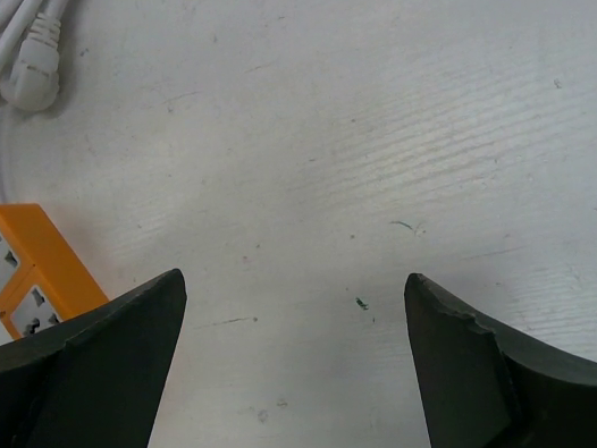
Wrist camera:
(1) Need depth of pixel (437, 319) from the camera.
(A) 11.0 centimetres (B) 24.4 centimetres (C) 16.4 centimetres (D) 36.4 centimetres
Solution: A
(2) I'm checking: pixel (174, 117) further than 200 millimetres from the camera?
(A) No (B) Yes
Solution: B
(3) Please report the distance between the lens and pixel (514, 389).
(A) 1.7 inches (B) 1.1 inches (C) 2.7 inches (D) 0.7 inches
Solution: C
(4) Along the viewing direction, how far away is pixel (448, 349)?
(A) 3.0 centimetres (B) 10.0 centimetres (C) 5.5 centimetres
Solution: B
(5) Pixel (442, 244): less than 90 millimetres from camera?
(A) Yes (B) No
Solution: B
